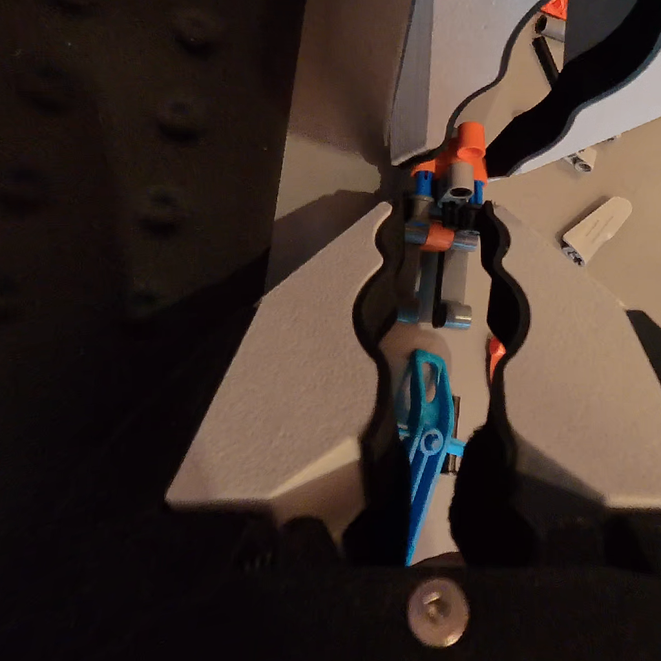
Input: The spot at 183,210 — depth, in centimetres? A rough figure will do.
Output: 12 cm.
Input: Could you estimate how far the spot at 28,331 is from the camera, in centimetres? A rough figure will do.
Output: 12 cm.
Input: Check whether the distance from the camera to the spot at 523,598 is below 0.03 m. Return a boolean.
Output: False
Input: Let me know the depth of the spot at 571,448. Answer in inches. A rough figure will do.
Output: 3 in.
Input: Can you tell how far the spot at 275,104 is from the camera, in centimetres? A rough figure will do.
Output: 13 cm.
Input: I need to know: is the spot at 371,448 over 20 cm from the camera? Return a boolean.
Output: False
